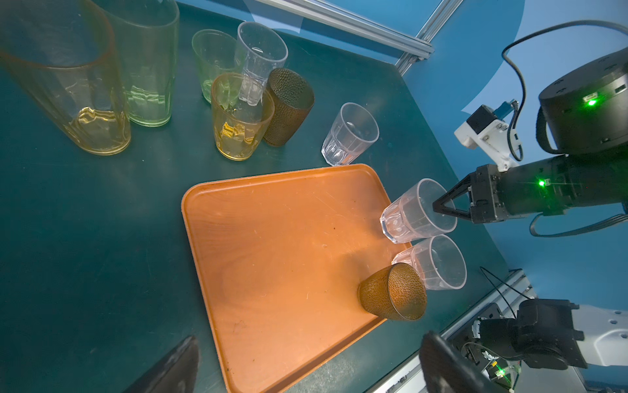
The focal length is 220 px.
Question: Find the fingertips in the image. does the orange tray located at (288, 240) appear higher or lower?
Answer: In the image, the orange tray located at (288, 240) appears higher than the fingertips.

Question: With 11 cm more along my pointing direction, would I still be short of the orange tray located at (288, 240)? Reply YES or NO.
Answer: YES

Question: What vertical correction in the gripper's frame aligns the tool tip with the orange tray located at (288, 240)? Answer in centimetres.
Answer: The TCP, moving up or down in the gripper frame to center on the orange tray located at (288, 240), needs to go 9.6 cm down.

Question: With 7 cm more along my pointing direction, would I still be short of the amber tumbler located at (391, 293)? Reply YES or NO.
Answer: YES

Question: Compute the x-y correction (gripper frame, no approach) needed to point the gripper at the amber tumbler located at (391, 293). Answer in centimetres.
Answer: The gripper should go 11.3 cm right and 13.1 cm down.

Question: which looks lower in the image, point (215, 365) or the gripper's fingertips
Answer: Point (215, 365) is lower in the image.

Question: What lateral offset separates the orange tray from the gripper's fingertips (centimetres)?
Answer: That's 2.8 cm left.

